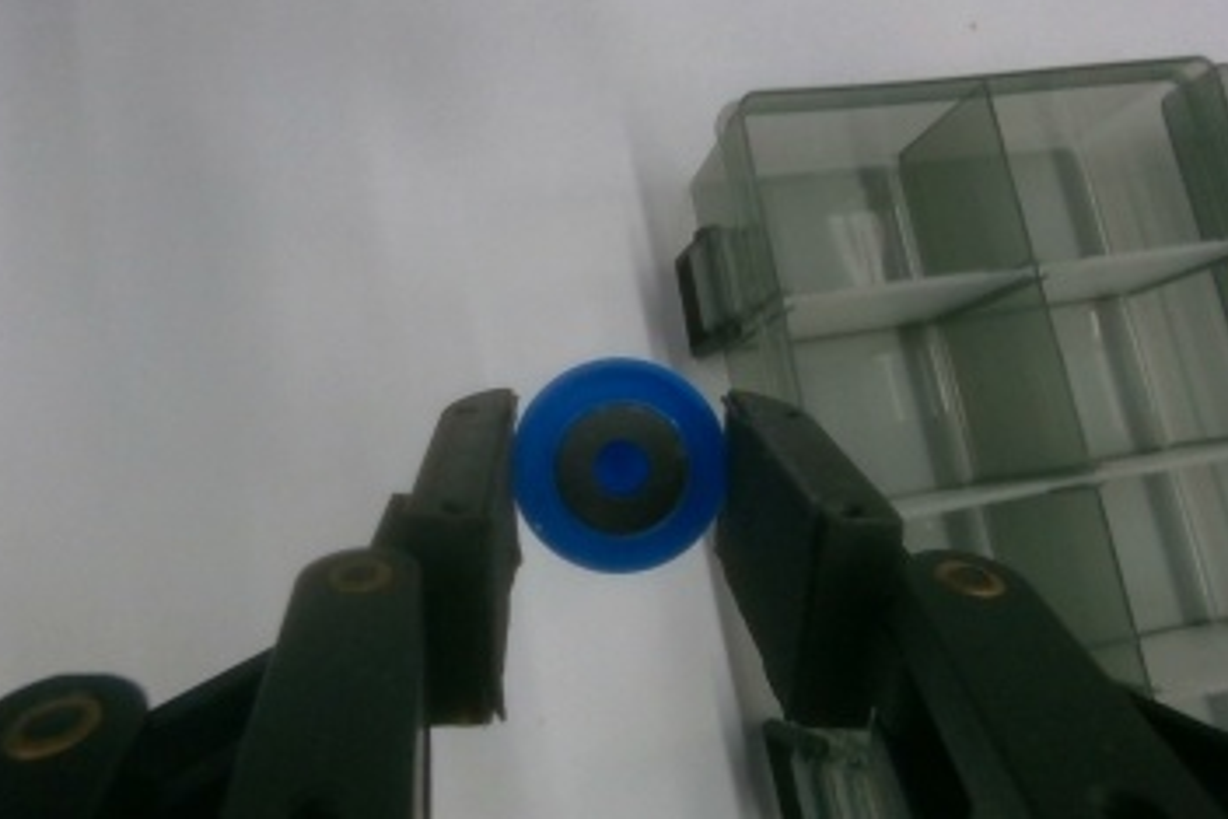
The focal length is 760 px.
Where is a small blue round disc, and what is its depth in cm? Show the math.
Pixel: (614, 386)
Edges: (619, 358), (619, 572)
Size in the image = 572 − 358 = 214 px
True size ≈ 2.5 cm
Distance from the camera = focal length × true size ÷ size in the image = 760 × 2.5 ÷ 214 = 8.9 cm
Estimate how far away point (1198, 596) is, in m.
0.21
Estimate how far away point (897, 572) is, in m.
0.07
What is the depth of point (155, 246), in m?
0.19
